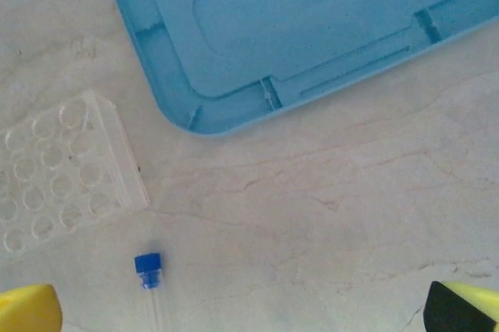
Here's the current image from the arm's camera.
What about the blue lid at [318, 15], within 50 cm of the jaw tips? yes
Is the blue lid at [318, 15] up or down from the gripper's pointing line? up
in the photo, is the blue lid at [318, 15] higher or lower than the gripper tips higher
